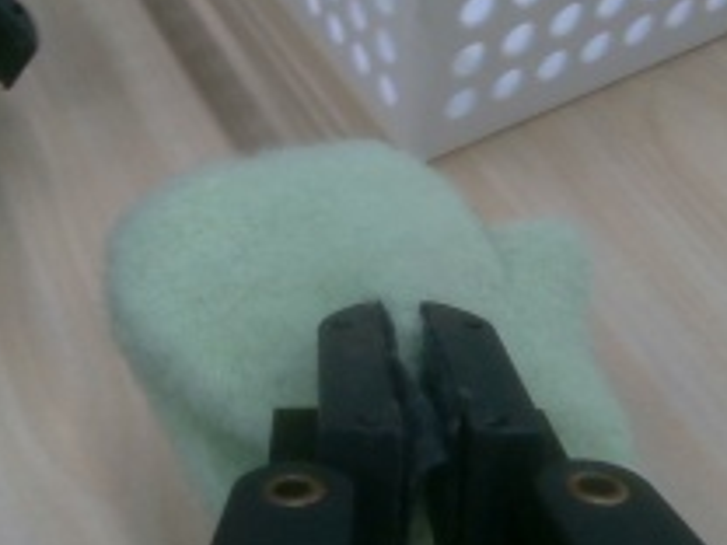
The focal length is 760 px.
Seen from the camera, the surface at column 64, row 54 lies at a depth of 0.257 m.
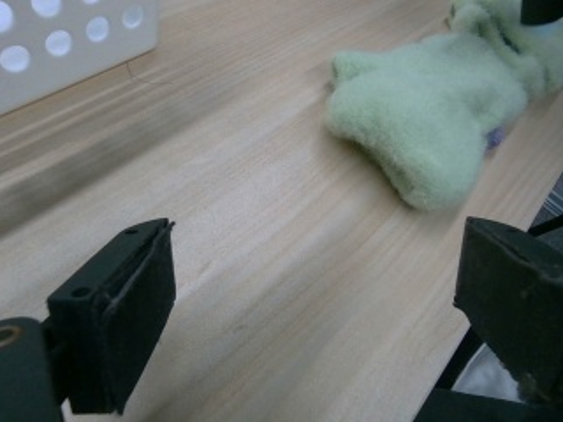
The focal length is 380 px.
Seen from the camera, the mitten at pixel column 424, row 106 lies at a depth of 0.153 m.
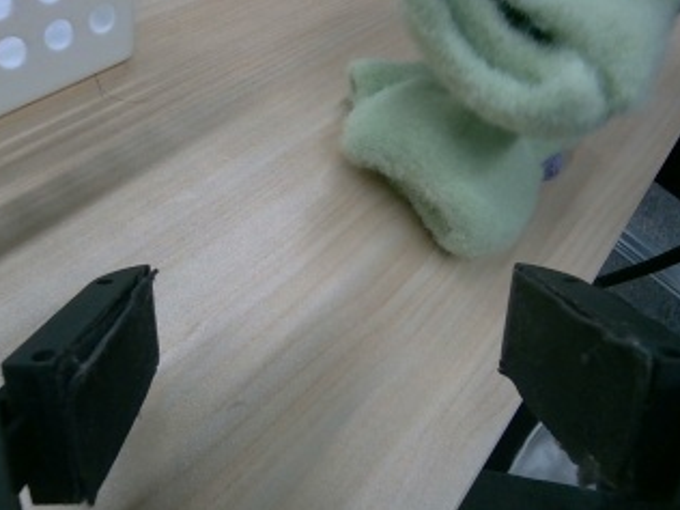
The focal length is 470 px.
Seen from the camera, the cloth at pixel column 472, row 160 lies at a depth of 0.153 m.
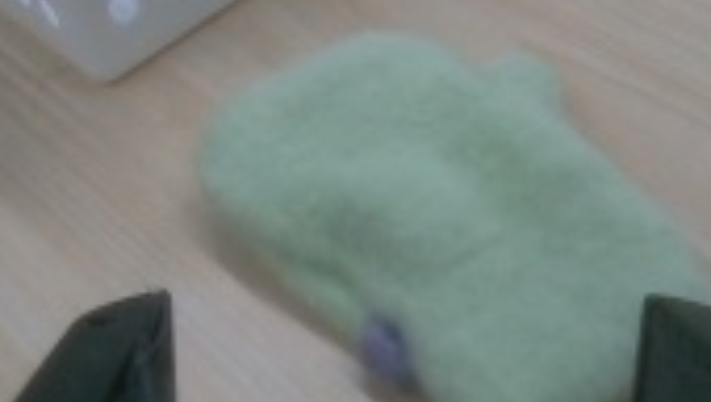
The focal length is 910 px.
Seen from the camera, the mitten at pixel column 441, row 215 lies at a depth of 0.188 m.
